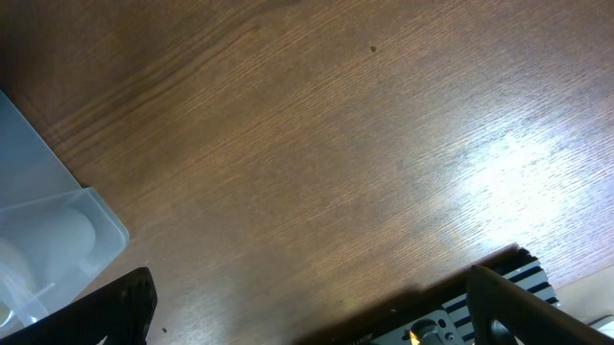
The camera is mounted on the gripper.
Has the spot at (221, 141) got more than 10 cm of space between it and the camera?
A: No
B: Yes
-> B: Yes
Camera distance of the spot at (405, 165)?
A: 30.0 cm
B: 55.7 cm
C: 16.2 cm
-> A: 30.0 cm
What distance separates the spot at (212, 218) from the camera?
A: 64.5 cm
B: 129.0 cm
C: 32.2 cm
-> C: 32.2 cm
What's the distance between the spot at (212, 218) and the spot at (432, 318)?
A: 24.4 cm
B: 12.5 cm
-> A: 24.4 cm
